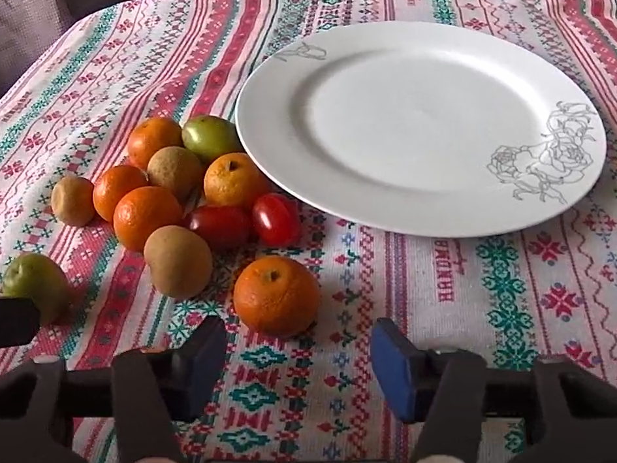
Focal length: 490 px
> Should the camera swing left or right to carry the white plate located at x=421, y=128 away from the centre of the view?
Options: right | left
left
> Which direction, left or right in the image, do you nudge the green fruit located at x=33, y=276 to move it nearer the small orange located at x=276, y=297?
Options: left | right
right
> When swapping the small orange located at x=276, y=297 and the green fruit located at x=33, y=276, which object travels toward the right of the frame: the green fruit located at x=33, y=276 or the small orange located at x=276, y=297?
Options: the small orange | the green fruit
the green fruit
